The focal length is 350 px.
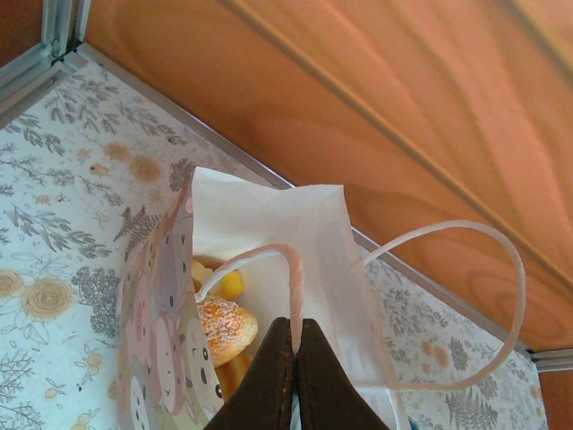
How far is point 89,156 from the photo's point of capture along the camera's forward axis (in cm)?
43.1

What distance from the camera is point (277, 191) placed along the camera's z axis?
22.9 centimetres

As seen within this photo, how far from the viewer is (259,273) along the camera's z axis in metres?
0.350

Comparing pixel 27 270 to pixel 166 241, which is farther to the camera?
pixel 27 270

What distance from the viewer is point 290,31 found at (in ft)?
1.459

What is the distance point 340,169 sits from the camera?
23.50 inches

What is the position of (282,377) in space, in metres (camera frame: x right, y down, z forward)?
(-0.001, 0.030, 0.063)

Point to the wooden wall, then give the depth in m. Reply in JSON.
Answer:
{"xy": [377, 98], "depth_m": 0.486}

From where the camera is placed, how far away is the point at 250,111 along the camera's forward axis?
549mm

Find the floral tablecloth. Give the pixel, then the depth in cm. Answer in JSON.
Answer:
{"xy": [63, 179], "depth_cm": 40.2}

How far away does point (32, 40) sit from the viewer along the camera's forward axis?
0.483 m

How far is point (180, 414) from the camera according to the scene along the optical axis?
0.186 meters

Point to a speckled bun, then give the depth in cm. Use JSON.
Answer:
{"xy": [224, 327], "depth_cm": 26.1}

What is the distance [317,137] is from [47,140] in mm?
366

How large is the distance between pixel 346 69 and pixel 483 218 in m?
0.358

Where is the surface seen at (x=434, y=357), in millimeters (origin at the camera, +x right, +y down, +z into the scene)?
(270, 263, 634)

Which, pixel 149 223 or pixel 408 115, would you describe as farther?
pixel 408 115

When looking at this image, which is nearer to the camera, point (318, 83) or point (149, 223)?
point (149, 223)

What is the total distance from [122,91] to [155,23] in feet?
0.343

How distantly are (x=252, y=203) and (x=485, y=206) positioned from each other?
1.626 feet

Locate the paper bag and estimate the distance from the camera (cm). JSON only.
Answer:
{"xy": [269, 210], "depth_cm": 25.0}
